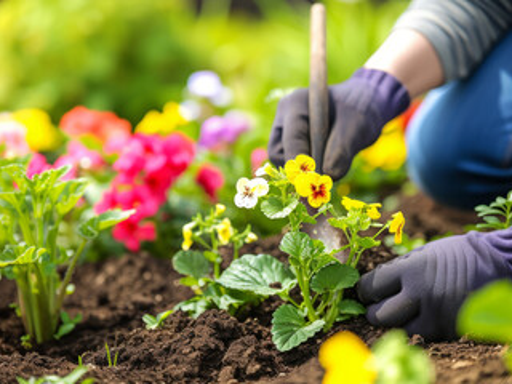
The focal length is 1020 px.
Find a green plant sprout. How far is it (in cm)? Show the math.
Location: (306, 250)
Edges: (304, 156), (306, 340)
Apparent size = √((306 − 304)² + (340 − 156)²) = 184 px
Actual size ≈ 17.6 cm
Distance from the camera = focal length × actual size ÷ apparent size = 1020 × 17.6 ÷ 184 = 97.6 cm
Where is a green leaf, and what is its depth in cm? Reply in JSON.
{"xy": [504, 312], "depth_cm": 70.9}
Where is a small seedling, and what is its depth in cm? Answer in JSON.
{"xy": [504, 212], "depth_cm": 112.3}
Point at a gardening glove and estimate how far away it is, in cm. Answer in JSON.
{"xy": [452, 279], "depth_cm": 98.8}
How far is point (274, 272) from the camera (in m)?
1.016
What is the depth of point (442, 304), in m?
0.985
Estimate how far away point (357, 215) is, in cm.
96.3
